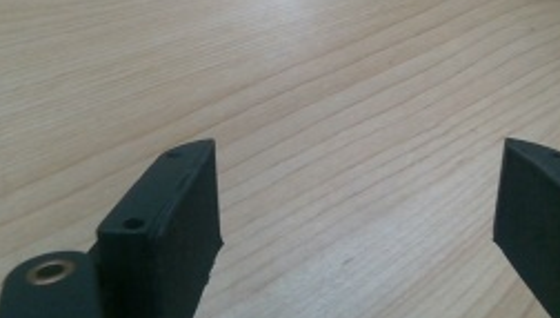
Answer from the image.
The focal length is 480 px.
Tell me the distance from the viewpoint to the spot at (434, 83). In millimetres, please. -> 205 millimetres
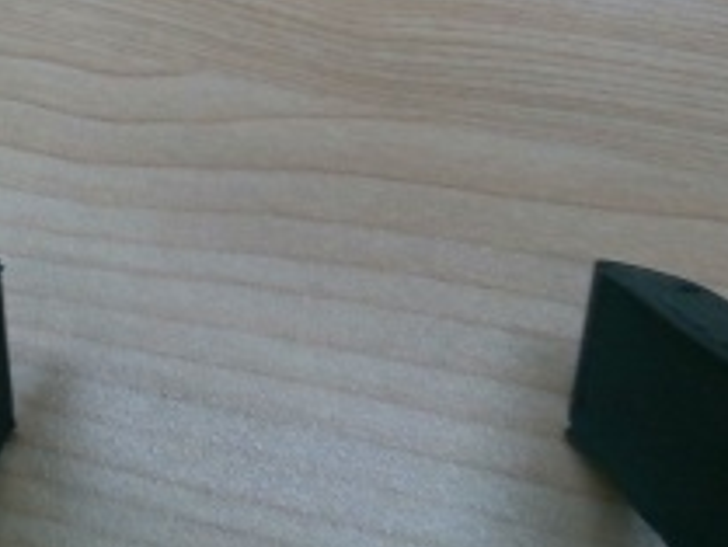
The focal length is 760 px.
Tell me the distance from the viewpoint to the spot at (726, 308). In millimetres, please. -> 87 millimetres
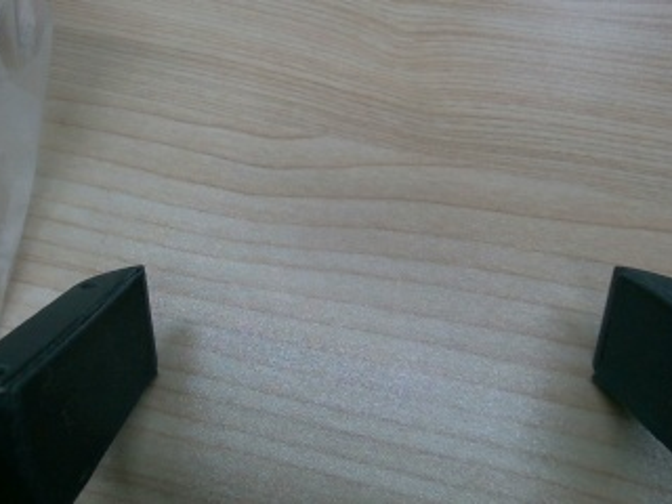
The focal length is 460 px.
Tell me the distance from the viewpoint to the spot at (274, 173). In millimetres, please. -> 126 millimetres
